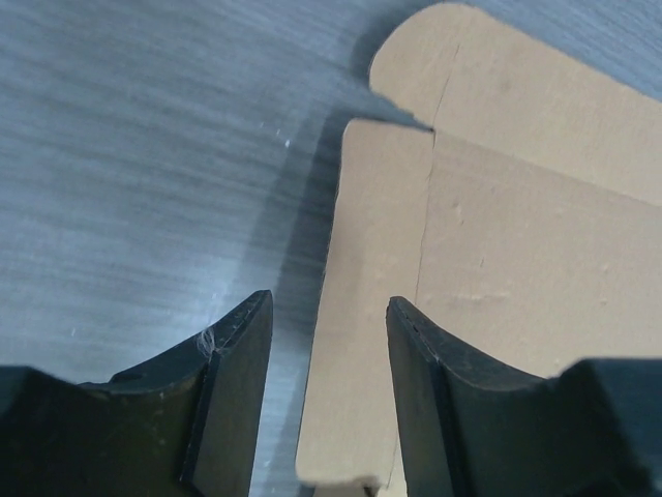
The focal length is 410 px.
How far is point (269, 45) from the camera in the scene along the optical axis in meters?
0.18

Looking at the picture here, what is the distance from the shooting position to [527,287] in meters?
0.24

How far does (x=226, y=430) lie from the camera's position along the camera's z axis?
0.09 meters

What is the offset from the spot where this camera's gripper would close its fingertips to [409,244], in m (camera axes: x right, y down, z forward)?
(0.041, -0.020, 0.054)

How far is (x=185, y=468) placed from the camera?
2.70 inches

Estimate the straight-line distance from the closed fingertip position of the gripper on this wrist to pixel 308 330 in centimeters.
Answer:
8.1

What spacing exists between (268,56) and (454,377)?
0.16 m

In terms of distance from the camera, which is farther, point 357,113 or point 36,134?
point 357,113

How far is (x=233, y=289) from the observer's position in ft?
0.67

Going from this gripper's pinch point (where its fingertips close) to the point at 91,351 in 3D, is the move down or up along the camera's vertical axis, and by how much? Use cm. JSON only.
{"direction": "down", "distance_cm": 3.1}

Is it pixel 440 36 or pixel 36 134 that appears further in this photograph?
pixel 440 36

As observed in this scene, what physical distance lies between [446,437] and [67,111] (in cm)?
17.8

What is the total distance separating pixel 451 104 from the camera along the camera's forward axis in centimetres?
21.1

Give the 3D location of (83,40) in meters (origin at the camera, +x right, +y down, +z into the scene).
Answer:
(-0.096, -0.081, 0.155)

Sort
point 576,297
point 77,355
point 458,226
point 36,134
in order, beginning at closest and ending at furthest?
point 36,134
point 77,355
point 458,226
point 576,297

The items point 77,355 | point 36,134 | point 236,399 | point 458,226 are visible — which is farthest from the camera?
point 458,226

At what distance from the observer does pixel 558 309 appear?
0.810 feet

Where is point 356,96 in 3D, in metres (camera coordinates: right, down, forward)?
(0.012, -0.074, 0.195)

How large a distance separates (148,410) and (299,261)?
16.1 centimetres

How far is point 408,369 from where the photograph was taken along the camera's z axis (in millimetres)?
106

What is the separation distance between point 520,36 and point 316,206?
0.14 m

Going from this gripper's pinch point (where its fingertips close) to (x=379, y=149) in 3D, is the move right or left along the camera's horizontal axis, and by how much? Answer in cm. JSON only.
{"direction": "right", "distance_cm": 2.5}

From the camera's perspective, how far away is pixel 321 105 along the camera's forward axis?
191 mm

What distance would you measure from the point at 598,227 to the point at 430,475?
24.8 centimetres

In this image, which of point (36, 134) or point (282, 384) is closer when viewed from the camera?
point (36, 134)

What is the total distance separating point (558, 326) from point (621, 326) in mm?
58

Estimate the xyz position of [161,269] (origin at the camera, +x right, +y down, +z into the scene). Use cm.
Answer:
(-8.0, 0.9, 19.0)
